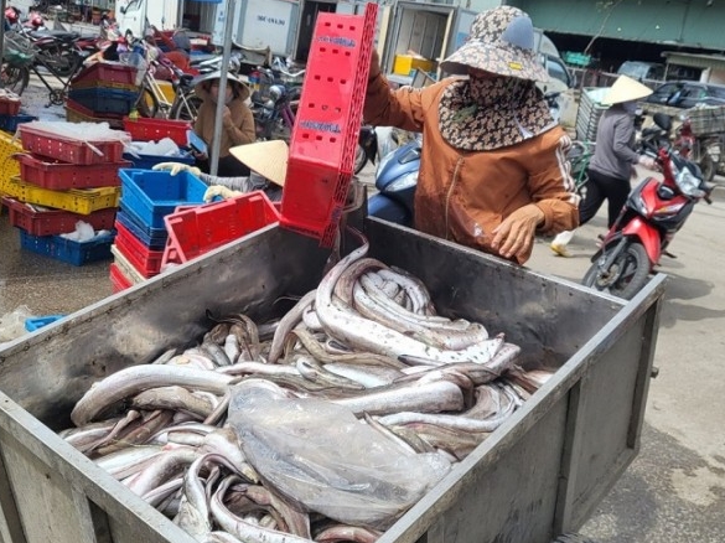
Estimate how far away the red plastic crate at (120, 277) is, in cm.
425.0
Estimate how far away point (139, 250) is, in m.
4.105
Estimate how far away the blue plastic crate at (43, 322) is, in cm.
326.9
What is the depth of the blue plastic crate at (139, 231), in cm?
404.7
